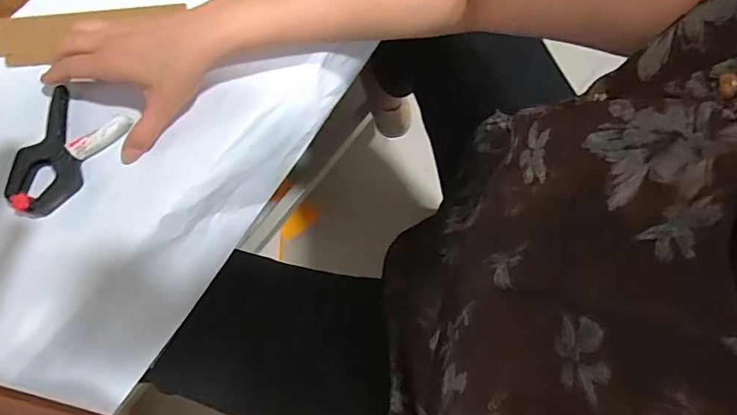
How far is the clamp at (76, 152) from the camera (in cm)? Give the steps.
Edges: (68, 90), (4, 198)
Physical size ≈ 10.8 cm
Size in pixels = sqrt((68 - 4)^2 + (198 - 90)^2) = 126 px
Focal length ≈ 490 px
Distance from the camera = focal length * physical size / size in pixels = 490 * 10.8 / 126 = 42.0 cm
